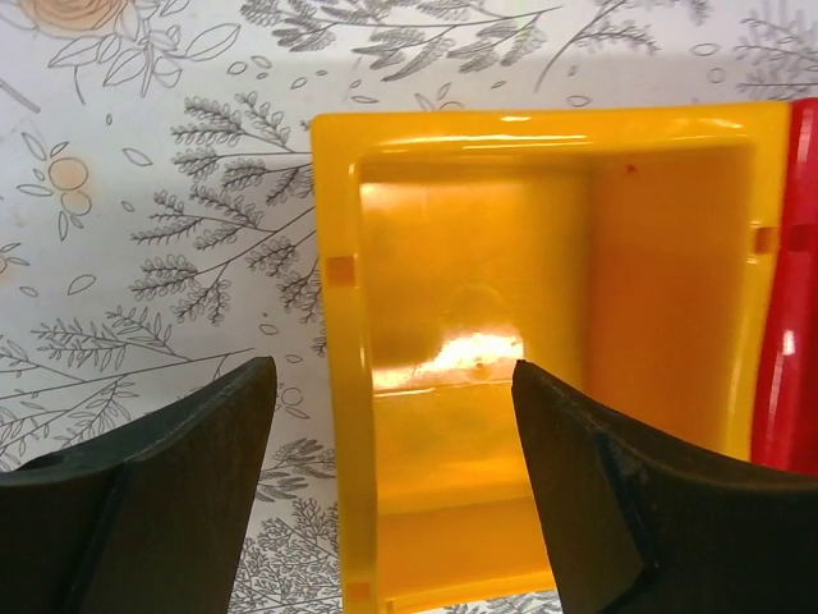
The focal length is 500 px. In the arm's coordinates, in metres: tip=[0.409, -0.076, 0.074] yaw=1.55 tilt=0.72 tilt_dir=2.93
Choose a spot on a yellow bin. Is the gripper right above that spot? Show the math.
Yellow bin: pixel (594, 246)
Going straight down, the gripper lands at: (374, 335)
Error right in the image ≈ 0.089 m
Error up in the image ≈ 0.036 m
Image right, in the arm's axes = (cos(yaw), sin(yaw)) = (cos(1.55), sin(1.55)) = (0.021, 1.000)
Image up, in the arm's axes = (-sin(yaw), cos(yaw)) = (-1.000, 0.021)
Move = error right · image right + error up · image up = 0.089 · (0.021, 1.000) + 0.036 · (-1.000, 0.021) = (-0.034, 0.090) m
Target = tip + move = (0.409, -0.076) + (-0.034, 0.090) = (0.375, 0.014) m
Length of the move = √((-0.034)² + 0.090²) = 0.096 m
Lined up (within 0.02 m)? 0.096 ≥ 0.02, so no
